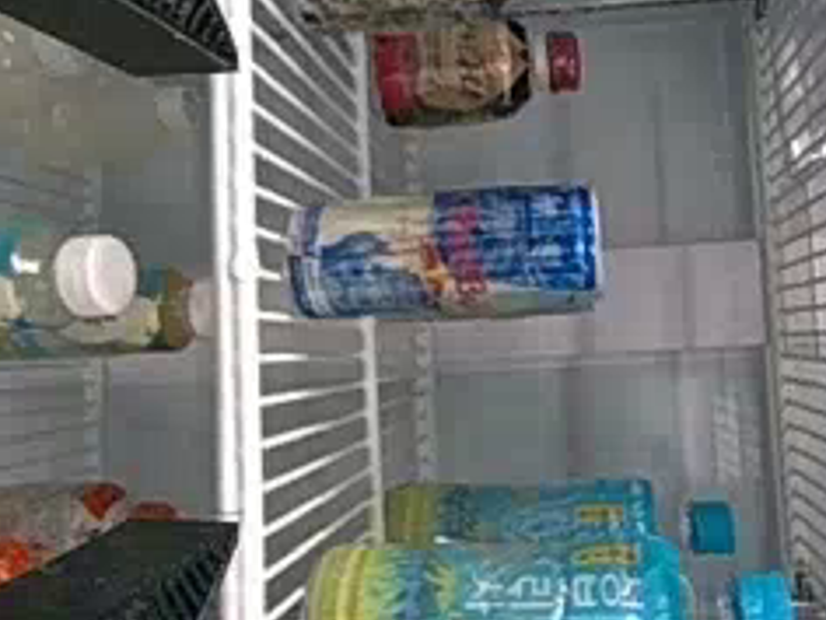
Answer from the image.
**Question:** Scanning the image right to left, which of the red-capped bottle at (x=460, y=75) or the lid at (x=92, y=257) would the arm reach last?
**Answer:** The lid.

**Question:** If an outpainting tool extended the scene outward past the lid, away from the red-capped bottle at (x=460, y=75), which border would grow, right or left?
**Answer:** Left.

